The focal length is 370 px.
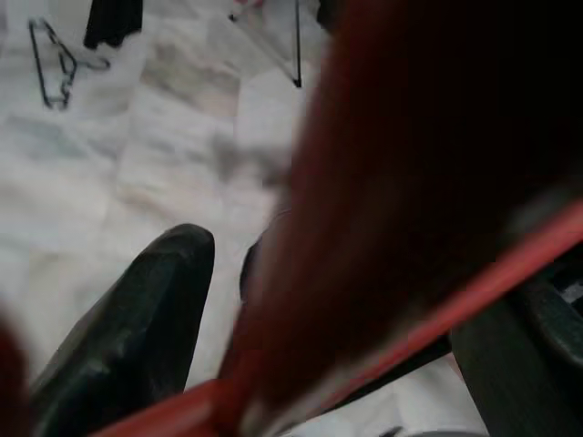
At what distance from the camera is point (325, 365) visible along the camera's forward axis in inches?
2.43

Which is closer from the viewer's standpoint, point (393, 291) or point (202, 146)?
point (393, 291)

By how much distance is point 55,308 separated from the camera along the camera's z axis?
2.348 ft

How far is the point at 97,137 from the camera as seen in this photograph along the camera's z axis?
93.8 cm

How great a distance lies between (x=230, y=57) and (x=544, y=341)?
143.1 centimetres

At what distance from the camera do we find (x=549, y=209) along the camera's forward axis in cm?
5.8

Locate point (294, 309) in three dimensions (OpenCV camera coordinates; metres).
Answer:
(0.000, 0.016, 0.064)

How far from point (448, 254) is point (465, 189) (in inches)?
0.42

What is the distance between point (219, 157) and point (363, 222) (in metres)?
1.037

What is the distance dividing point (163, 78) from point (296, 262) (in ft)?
4.039

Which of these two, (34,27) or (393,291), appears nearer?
(393,291)

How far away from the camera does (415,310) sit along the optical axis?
6.2 centimetres

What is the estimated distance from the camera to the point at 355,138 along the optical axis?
61 mm

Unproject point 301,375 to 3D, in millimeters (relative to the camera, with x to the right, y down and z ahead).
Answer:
(1, 27, 61)

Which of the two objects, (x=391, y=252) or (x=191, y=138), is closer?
(x=391, y=252)

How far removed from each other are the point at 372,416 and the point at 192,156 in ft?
2.634

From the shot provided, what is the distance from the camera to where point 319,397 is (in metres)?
0.064

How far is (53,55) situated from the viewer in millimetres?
1024

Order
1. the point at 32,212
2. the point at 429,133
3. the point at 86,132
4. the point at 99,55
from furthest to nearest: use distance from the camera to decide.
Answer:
the point at 99,55 → the point at 86,132 → the point at 32,212 → the point at 429,133

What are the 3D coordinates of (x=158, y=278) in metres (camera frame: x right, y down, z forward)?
(-0.025, 0.011, 0.065)

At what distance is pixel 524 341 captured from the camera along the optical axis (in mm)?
62

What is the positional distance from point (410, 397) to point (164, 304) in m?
1.000

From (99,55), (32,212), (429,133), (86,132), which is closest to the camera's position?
(429,133)
